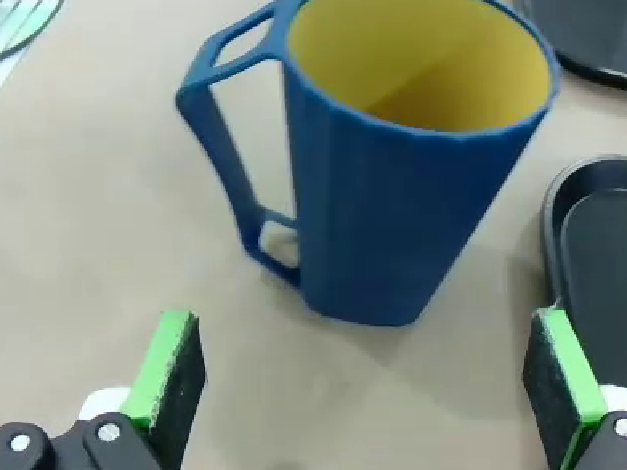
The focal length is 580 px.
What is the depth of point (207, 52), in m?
0.167
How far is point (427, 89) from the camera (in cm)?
20.6
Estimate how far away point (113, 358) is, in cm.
20.2
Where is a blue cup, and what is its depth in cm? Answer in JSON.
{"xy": [419, 81], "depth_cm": 20.5}
